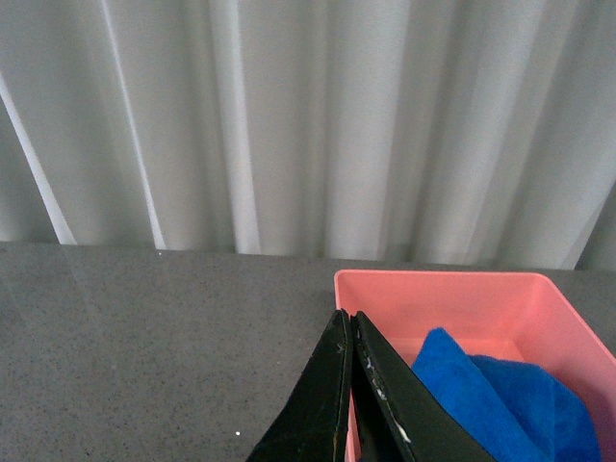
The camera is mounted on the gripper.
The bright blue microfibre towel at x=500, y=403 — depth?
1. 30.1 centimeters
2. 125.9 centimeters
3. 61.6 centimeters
1
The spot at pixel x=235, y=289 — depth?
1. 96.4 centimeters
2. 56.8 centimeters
2
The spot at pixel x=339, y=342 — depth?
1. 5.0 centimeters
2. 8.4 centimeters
2
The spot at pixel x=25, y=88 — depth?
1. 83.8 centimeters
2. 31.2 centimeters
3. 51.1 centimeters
3
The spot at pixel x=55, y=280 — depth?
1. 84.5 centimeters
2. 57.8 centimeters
2
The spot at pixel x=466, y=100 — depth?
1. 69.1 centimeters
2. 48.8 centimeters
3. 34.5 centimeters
2
